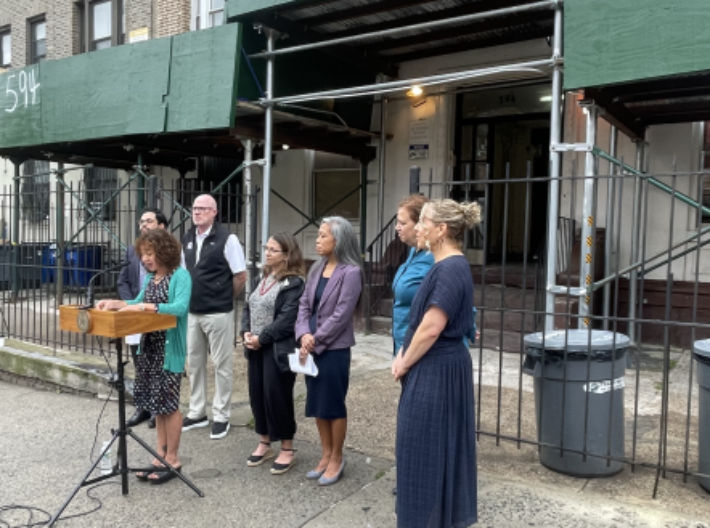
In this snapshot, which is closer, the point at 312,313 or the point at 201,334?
the point at 312,313

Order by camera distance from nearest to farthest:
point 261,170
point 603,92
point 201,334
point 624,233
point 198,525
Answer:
point 198,525 → point 201,334 → point 603,92 → point 624,233 → point 261,170

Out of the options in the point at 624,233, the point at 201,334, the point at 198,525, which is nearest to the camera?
the point at 198,525

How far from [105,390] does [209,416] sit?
1432 mm

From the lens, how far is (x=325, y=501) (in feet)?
12.7

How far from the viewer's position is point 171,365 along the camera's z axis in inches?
161

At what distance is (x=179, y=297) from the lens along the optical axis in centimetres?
408

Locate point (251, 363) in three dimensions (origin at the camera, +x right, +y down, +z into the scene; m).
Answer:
(-0.72, 0.69, 4.42)

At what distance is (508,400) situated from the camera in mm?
6036

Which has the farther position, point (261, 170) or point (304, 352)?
point (261, 170)

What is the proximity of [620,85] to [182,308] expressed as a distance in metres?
4.84

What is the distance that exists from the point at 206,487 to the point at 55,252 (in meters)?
8.08

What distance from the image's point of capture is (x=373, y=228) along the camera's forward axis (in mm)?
10897

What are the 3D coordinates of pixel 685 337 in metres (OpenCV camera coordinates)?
(3.96, 0.89, 7.76)

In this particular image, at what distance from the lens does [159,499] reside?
12.8 ft

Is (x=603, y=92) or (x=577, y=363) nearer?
(x=577, y=363)

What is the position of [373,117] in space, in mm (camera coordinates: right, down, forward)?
(308, -2494, 10826)

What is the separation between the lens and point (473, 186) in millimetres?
10715

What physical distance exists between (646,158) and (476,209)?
6145mm

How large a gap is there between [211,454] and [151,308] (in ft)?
4.66

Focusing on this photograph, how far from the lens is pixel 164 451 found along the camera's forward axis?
13.8 feet

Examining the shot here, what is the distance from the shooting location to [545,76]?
27.3ft

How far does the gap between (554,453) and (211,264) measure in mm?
2894
